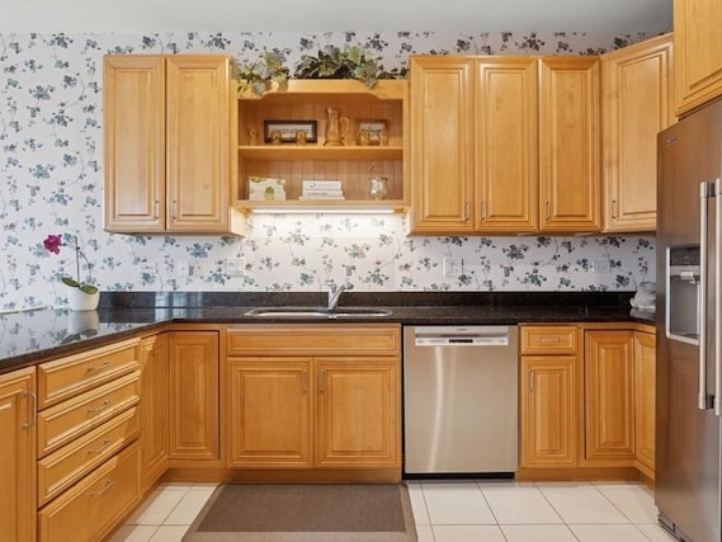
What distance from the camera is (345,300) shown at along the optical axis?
3159 millimetres

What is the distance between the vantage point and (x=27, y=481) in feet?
4.91

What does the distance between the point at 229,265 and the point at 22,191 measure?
1.37m

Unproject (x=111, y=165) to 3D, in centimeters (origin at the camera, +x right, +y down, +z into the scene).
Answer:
(-139, -59, 284)

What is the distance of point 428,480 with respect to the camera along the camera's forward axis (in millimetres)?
2596

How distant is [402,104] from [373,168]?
0.42 meters

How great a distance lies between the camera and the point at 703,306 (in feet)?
5.54

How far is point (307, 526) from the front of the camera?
218 centimetres

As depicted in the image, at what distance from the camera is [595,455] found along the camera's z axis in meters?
2.53

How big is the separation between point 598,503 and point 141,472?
213cm

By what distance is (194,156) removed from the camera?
9.30 feet

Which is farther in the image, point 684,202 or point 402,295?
point 402,295

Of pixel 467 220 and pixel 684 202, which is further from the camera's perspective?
pixel 467 220

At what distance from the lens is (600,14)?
2938 mm

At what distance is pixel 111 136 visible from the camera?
112 inches

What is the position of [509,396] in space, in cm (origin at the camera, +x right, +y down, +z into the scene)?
(76, 64, 252)

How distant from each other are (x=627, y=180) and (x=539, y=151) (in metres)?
0.49

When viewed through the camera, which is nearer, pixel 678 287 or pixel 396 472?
pixel 678 287

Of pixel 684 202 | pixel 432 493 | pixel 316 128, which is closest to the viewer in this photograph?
pixel 684 202

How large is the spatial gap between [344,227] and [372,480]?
58.6 inches

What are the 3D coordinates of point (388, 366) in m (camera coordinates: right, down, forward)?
(0.14, 0.48, 2.54)

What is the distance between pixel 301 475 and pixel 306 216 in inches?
59.9

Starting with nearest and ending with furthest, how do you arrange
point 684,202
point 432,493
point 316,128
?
point 684,202
point 432,493
point 316,128
